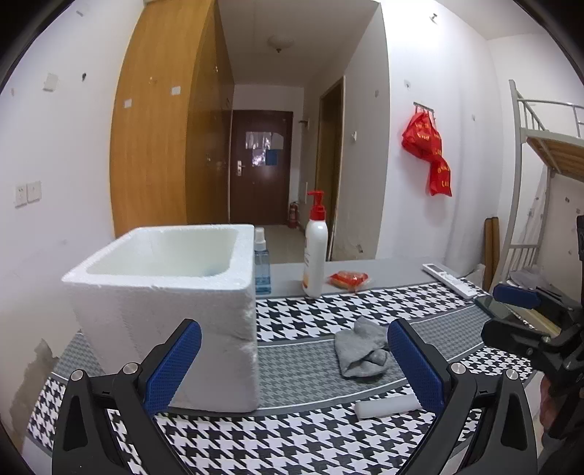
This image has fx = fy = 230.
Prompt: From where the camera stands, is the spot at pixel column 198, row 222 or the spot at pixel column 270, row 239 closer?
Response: The spot at pixel column 198, row 222.

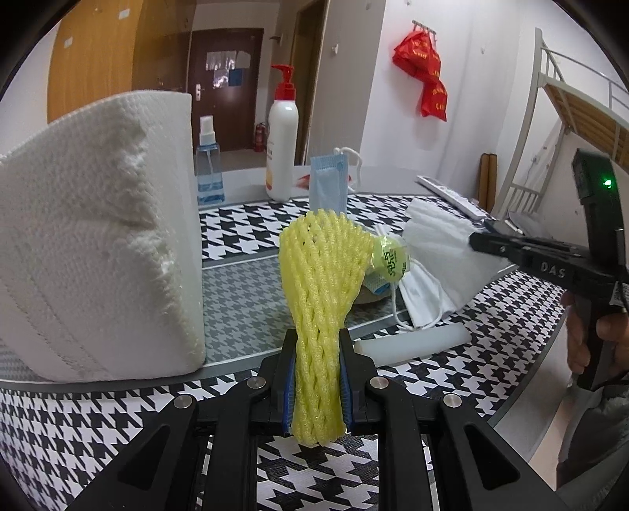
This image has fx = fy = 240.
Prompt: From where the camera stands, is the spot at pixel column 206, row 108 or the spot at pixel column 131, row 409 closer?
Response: The spot at pixel column 131, row 409.

